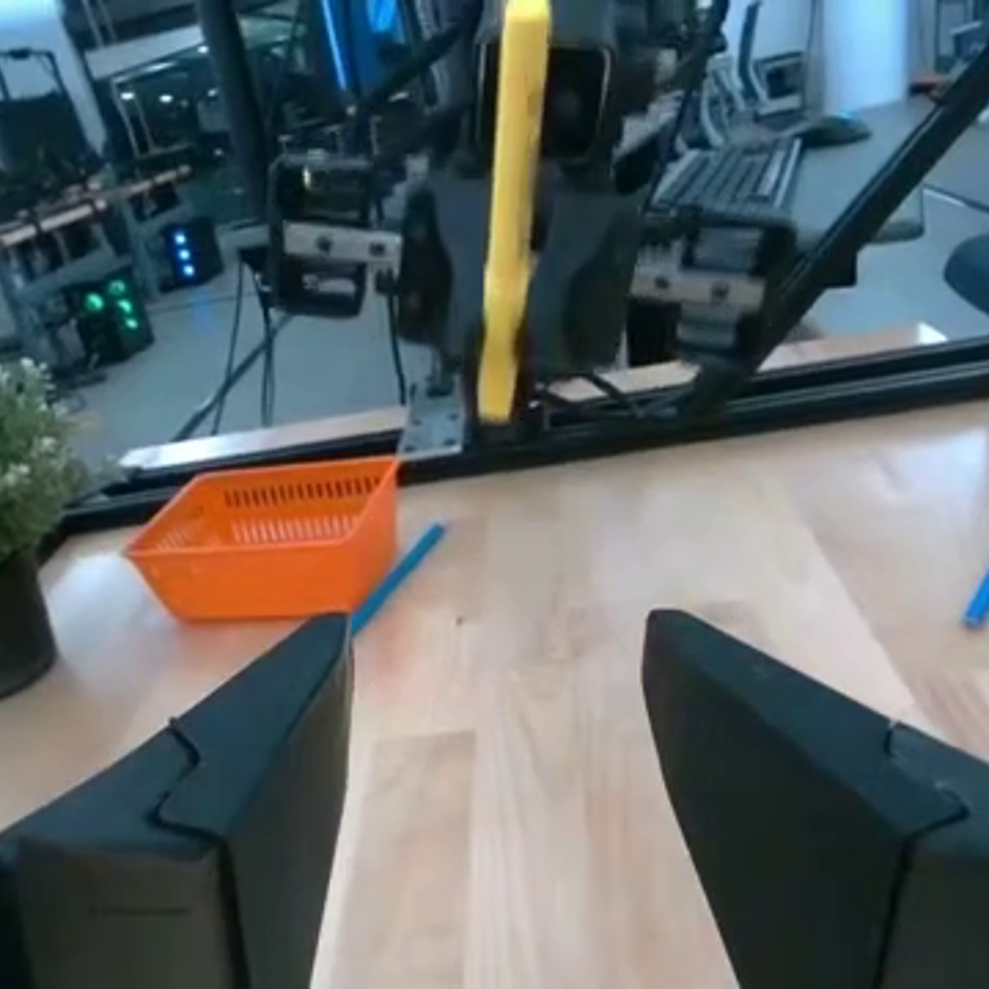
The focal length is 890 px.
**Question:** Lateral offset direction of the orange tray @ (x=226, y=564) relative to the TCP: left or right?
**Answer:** Left, as far as I can tell.

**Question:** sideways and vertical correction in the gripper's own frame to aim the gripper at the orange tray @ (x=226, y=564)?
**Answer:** Shift 12.9 cm left and 16.0 cm down.

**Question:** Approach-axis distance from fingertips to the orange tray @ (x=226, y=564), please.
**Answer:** 38.7 cm in the pointing direction.

